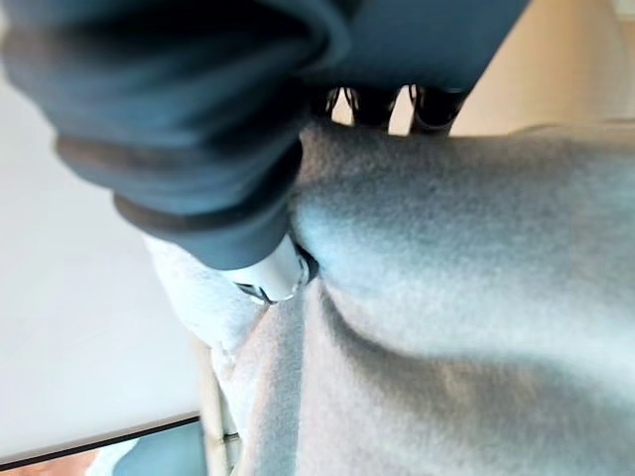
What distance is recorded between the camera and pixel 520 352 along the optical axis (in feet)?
0.374

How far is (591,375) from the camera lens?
0.109 metres

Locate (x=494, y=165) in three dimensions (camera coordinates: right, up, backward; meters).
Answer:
(0.059, 0.027, -0.098)

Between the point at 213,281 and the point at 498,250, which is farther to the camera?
the point at 213,281

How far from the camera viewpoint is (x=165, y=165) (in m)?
0.056

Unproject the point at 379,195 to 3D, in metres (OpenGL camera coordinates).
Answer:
(0.024, 0.018, -0.100)

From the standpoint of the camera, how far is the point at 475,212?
99mm

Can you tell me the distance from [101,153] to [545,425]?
158 millimetres

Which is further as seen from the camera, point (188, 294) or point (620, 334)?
point (188, 294)

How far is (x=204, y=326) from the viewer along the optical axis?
0.469 feet

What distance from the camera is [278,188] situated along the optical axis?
7.5 cm

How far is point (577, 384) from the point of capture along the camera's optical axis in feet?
0.369

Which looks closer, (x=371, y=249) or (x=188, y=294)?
(x=371, y=249)

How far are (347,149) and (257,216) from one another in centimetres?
4.6

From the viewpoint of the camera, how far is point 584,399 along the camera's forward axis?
11.2 cm

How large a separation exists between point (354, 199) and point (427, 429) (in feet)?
0.288

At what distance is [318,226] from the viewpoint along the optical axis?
0.108 m

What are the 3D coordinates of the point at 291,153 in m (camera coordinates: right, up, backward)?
(-0.003, 0.025, -0.077)

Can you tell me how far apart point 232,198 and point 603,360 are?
0.430 ft

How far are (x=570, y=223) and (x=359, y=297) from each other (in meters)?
0.069

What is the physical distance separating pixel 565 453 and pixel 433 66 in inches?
5.28
